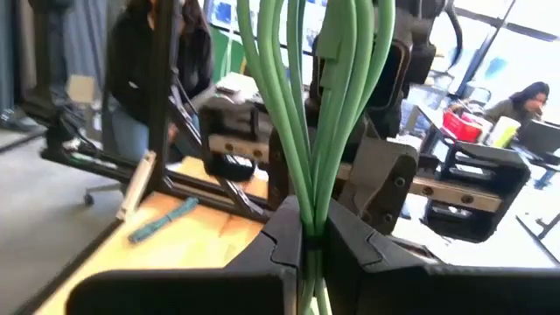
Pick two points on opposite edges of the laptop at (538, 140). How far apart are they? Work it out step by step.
True span ≈ 24.2 cm
Opposite edges: (534, 154), (544, 123)
Span in pixels = √((544 - 534)² + (154 - 123)²) = 33 px
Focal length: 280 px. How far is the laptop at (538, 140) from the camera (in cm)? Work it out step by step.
Distance from the camera = focal length · true span / span in pixels = 280 · 24.2 / 33 = 205.3 cm
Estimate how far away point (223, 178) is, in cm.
21.0
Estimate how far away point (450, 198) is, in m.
0.15
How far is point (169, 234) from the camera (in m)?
0.58
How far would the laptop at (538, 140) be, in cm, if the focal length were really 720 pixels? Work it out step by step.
Distance from the camera = focal length · true span / span in pixels = 720 · 24.2 / 33 = 528.0 cm
